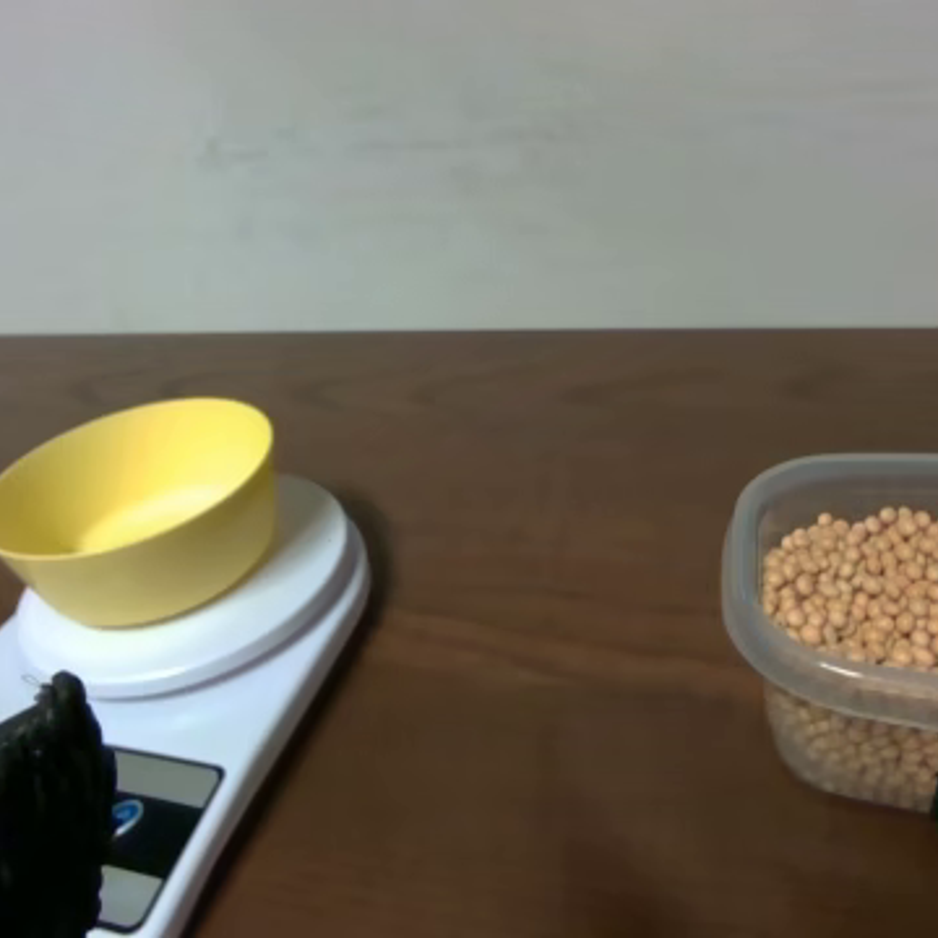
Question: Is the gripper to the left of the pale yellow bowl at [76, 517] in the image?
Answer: No

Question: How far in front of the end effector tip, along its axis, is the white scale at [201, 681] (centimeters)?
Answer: Approximately 17.4 cm

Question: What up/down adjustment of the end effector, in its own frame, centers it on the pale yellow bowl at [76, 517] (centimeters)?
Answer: Down 10.3 cm

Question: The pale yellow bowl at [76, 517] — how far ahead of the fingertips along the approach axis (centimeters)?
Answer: Approximately 25.2 cm

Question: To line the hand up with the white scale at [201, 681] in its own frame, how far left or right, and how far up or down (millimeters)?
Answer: Left 114 mm, then down 128 mm

